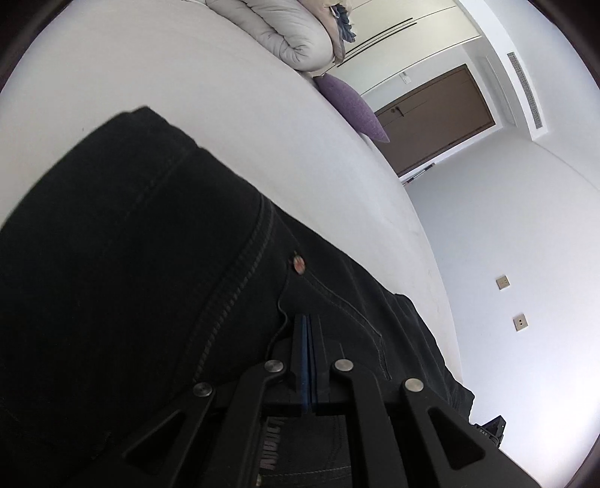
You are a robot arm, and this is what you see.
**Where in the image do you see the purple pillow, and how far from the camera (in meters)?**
[352, 108], 0.84 m

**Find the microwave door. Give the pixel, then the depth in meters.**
I'd need a view that shows the microwave door, and this one doesn't.

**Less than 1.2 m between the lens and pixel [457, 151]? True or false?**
False.

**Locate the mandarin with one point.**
I can't find the mandarin in this picture.

